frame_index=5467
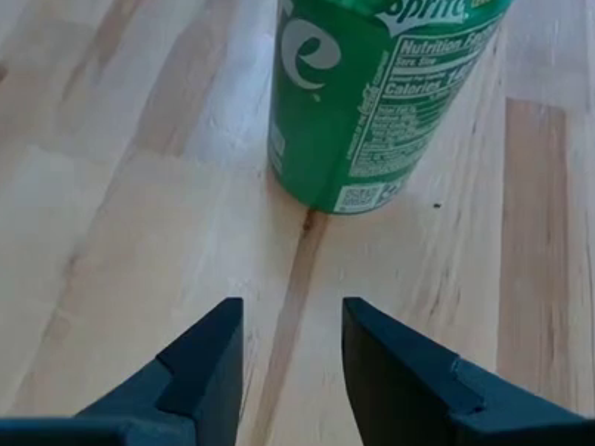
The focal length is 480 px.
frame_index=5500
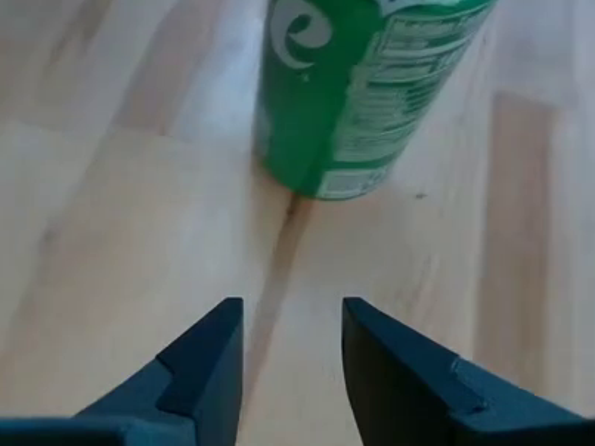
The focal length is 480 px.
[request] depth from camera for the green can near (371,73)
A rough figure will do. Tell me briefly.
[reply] That's 14 centimetres.
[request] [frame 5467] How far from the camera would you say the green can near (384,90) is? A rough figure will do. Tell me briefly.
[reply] 14 centimetres.
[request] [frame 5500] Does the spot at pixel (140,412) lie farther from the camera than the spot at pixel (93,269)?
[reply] no
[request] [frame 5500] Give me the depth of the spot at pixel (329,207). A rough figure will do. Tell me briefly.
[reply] I'd estimate 21 centimetres.
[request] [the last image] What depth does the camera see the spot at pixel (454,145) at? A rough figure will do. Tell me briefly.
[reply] The camera is 24 centimetres from the spot at pixel (454,145).
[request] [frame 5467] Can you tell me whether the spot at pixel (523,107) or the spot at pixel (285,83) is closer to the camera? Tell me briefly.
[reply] Pretty sure it's the spot at pixel (285,83).
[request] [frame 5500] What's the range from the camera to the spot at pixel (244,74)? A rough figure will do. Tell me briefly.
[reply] About 24 centimetres.
